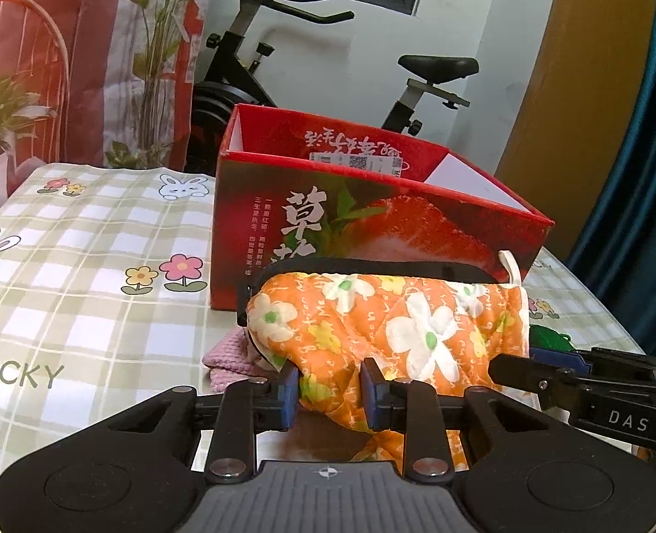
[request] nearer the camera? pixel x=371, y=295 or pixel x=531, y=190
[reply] pixel x=371, y=295
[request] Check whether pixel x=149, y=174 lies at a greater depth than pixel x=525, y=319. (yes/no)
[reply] Yes
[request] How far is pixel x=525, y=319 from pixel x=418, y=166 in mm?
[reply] 318
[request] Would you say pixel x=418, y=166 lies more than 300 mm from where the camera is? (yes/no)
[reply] Yes
